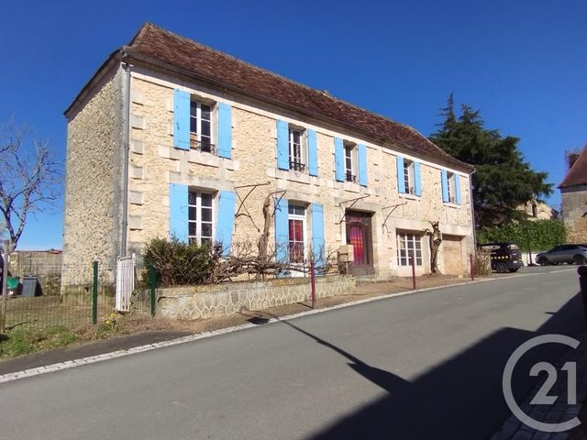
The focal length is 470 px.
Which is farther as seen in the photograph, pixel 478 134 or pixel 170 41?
pixel 478 134

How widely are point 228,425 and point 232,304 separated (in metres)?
6.38

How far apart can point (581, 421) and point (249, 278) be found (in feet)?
31.6

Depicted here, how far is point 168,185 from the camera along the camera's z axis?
11828 millimetres

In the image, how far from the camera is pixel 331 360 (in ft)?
19.2

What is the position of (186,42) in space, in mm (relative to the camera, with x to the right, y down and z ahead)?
(-3471, -5765, 15398)

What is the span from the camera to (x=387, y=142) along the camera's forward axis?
18984mm

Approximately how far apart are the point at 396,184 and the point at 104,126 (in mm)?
11357

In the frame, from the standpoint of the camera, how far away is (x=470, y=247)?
2350cm

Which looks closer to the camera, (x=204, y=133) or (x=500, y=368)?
(x=500, y=368)

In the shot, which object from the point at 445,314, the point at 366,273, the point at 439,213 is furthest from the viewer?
the point at 439,213

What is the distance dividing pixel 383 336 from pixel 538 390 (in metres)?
2.65

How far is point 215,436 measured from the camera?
3.67 meters

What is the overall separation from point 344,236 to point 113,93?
865 cm

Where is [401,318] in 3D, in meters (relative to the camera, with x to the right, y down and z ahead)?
(1.97, 1.80, 8.65)

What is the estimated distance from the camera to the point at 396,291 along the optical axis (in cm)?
1366

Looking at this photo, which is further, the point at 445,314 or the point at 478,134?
the point at 478,134

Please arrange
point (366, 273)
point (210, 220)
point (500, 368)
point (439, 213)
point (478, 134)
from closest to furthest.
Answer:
point (500, 368)
point (210, 220)
point (366, 273)
point (439, 213)
point (478, 134)

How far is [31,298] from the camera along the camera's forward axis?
475 inches

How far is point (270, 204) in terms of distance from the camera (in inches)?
547

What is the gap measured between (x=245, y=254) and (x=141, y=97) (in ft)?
15.8

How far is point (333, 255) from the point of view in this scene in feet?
51.9

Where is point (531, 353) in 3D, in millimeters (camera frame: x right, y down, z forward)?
(3018, 1692, 6012)
